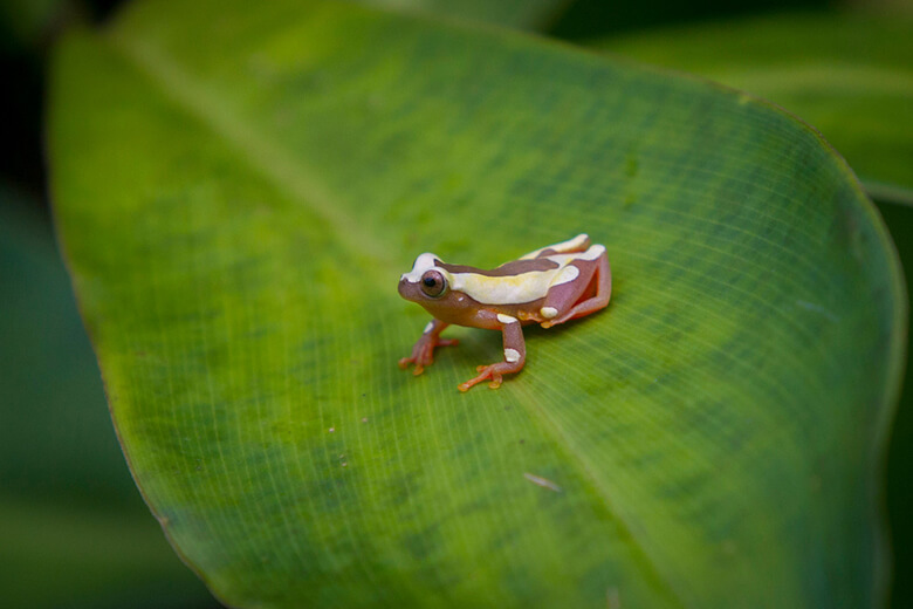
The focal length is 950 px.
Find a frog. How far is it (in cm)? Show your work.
Location: (506, 299)
Opposite edges: (400, 360), (611, 273)
Size in pixels = √((611 − 400)² + (360 − 273)²) = 228 px
True size ≈ 3.0 cm
Distance = focal length × true size / size in pixels = 950 × 3.0 / 228 = 12.5 cm
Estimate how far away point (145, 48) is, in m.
0.17
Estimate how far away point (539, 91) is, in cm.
14.5
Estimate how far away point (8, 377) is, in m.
0.16
